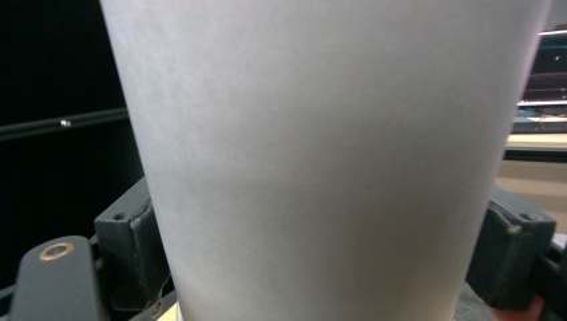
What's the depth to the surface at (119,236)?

Around 6.6 centimeters.

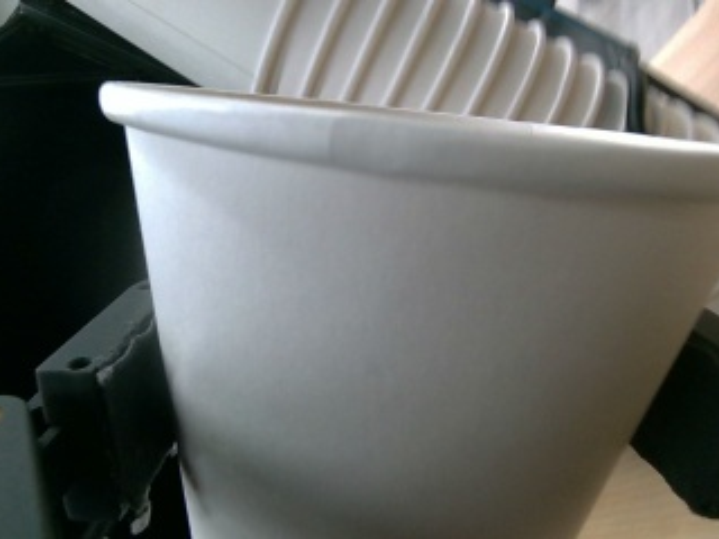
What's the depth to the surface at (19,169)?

Around 138.8 centimeters.

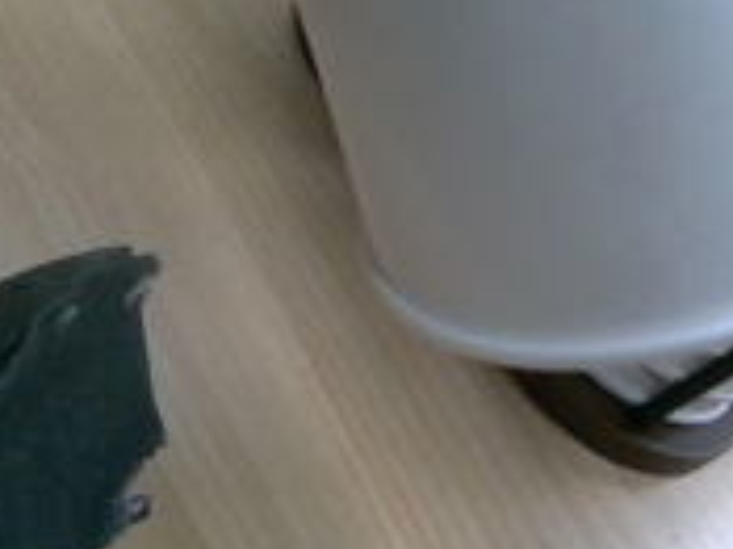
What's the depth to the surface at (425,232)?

Around 10.1 centimeters.

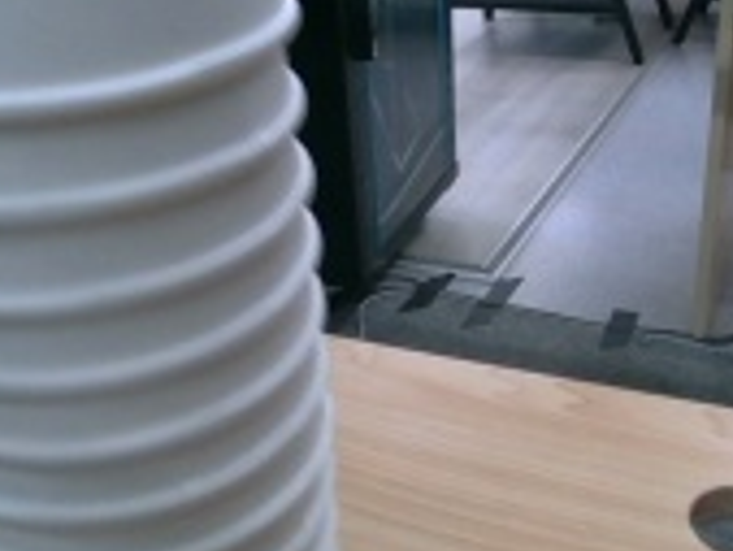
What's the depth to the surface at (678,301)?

Around 186.1 centimeters.

